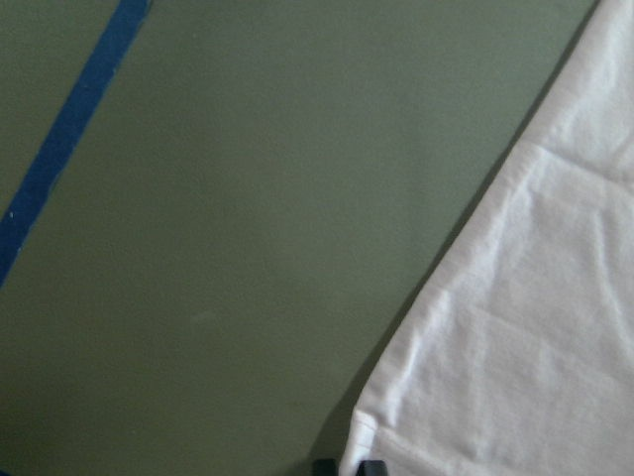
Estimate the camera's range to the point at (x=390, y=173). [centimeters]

16.2

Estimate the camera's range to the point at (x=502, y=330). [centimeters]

16.3

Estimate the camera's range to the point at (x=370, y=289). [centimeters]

16.1

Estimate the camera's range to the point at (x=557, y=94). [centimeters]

16.6

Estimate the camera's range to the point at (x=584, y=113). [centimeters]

16.6

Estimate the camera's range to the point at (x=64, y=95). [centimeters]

15.5

